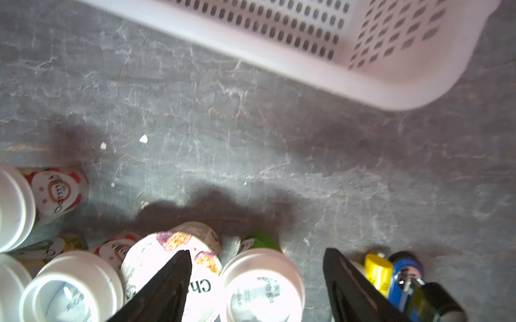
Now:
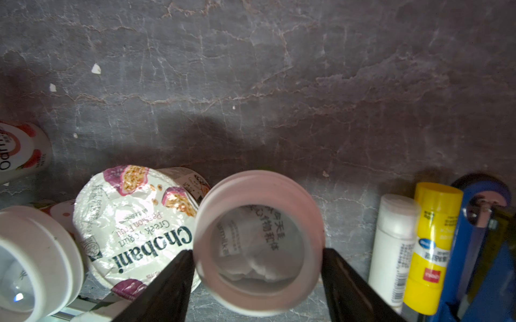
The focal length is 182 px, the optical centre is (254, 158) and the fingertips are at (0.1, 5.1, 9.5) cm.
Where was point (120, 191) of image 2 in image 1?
[164, 248]
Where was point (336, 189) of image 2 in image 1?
[312, 252]
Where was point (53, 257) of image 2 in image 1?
[107, 296]
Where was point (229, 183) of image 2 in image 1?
[246, 259]
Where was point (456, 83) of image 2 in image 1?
[392, 191]
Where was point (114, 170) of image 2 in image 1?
[164, 234]
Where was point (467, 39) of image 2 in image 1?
[398, 165]
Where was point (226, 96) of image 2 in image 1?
[241, 175]
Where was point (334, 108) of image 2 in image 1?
[315, 195]
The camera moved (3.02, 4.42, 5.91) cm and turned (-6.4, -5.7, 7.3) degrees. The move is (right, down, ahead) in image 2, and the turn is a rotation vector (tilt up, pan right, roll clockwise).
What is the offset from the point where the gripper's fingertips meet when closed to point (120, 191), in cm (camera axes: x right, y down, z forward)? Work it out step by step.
Same point in image 1: (164, 248)
Lens distortion: small
Corrected for the turn = (164, 248) rotated by (6.4, 5.7, -7.3) degrees = (199, 230)
Parallax in x = 199 − 120 = 79 px
Pixels from centre = 199 − 254 = -55 px
Depth = (focal length × move right − pixels from centre × move ahead) / parallax = (182 × 3.02 − (-55) × 5.91) / 79 = (549.64 − (-325.05)) / 79 = 874.69 / 79 = 11.1 cm
Right of the camera = (x − centre x) × depth / focal length = (120 − 254) × 11.1 / 182 = -8.2 cm
Down from the camera = (y − centre y) × depth / focal length = (191 − 158) × 11.1 / 182 = 2.0 cm
From the fingertips = (right, down, depth) − fingertips = (-8.2, 2.0, 11.1) − (0.1, 5.1, 9.5) = (-8.3, -3.1, 1.6) cm
Between the fingers? no
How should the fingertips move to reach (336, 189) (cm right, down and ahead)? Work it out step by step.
Same point in image 1: (312, 252)
Lens distortion: small, but non-square pixels can throw off triangulation
Estimated depth ≈ 15.9 cm
Right of the camera ≈ 7.2 cm
Down from the camera ≈ 2.5 cm
From the fingertips = (right, down, depth) − fingertips = (7.2, 2.5, 15.9) − (0.1, 5.1, 9.5) = (7.1, -2.6, 6.4) cm
Between the fingers? no
